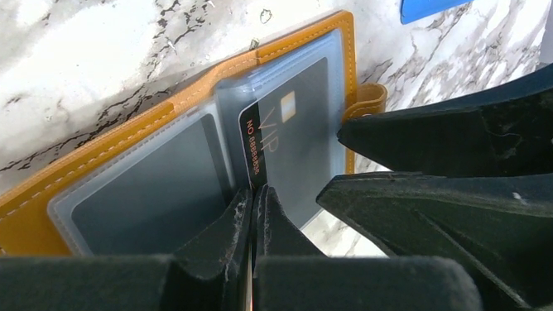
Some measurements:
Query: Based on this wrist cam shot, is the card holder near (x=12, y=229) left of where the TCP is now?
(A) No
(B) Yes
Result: (B)
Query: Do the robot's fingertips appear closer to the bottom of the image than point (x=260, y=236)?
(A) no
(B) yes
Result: (A)
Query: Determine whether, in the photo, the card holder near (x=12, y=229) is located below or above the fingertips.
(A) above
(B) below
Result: (B)
